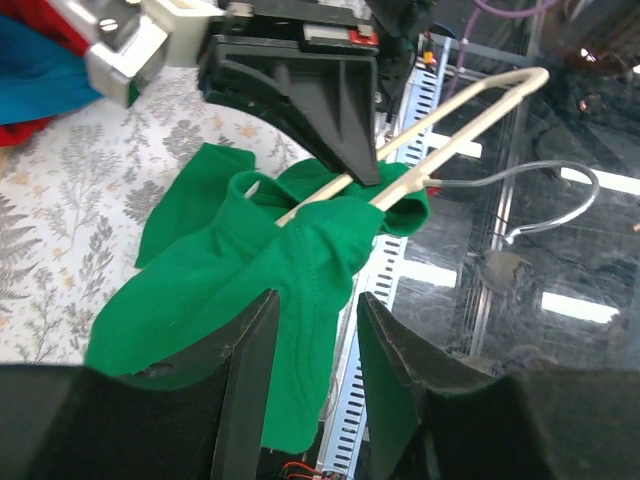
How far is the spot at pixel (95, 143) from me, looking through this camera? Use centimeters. 51.4 cm
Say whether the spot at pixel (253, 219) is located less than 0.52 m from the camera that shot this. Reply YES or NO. YES
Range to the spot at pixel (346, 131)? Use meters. 0.251 m
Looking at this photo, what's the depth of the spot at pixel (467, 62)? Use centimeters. 54.7 cm
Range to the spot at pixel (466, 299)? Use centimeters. 50.8 cm
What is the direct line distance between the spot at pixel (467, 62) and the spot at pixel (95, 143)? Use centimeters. 52.4 cm
